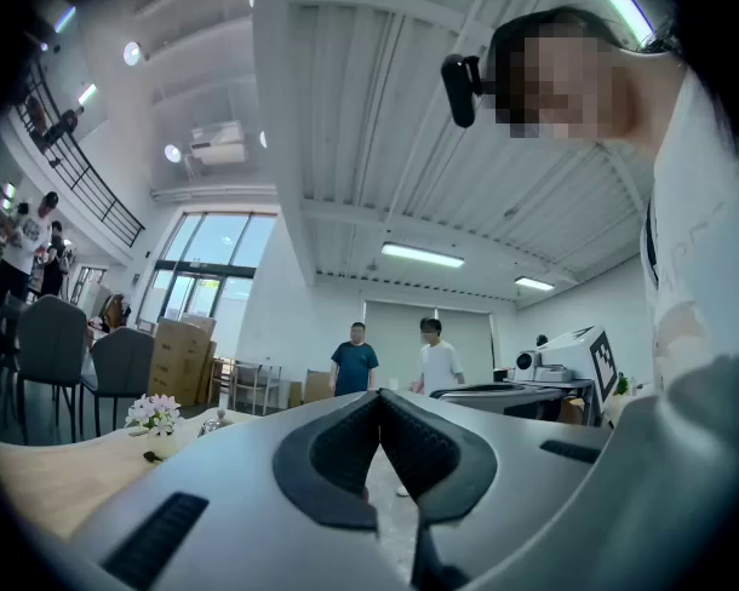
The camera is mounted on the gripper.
- farther from viewpoint point column 301, row 256 vs point column 482, row 310: point column 482, row 310
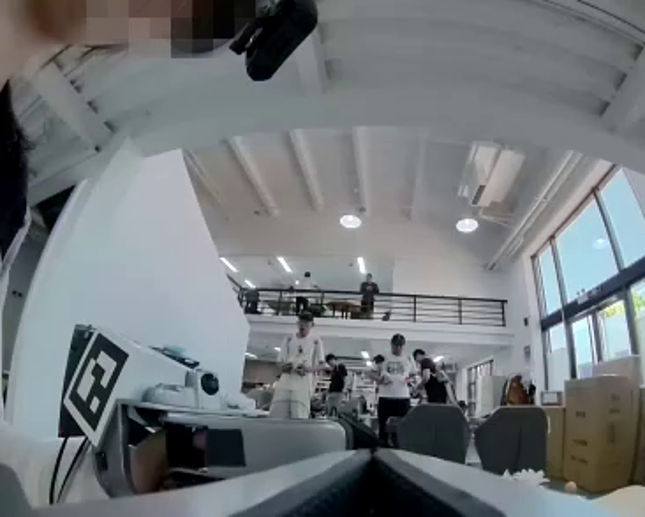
- farther from viewpoint point column 564, row 431 vs point column 501, row 205: point column 501, row 205
